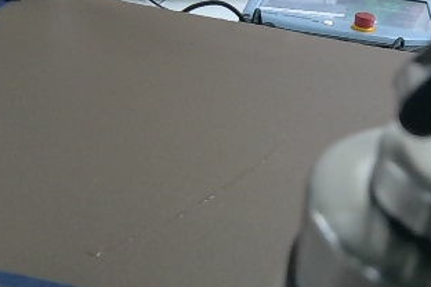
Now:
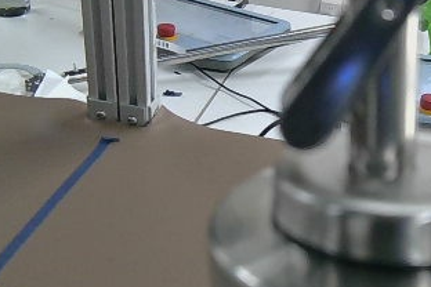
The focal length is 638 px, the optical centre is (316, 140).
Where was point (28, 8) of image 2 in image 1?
out of view
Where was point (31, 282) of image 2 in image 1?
out of view
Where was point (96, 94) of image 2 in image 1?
out of view
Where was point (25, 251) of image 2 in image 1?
out of view
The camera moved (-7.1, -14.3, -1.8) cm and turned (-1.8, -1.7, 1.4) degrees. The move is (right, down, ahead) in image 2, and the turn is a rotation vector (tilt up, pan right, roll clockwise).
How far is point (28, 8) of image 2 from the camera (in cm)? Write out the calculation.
Same point in image 1: out of view, so can't triangulate
Depth: about 116.3 cm
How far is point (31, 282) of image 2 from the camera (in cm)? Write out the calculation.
Same point in image 1: out of view, so can't triangulate
Depth: about 45.5 cm
